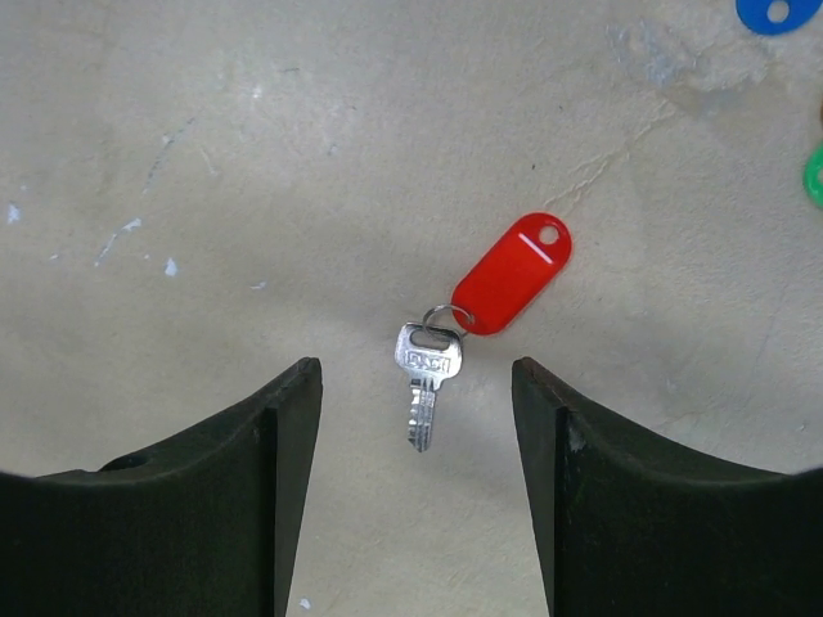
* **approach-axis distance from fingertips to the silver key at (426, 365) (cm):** 2.2
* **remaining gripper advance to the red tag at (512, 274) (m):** 0.036
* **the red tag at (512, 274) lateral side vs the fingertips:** right
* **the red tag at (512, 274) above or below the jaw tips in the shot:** above
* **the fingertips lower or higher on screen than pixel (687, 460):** higher
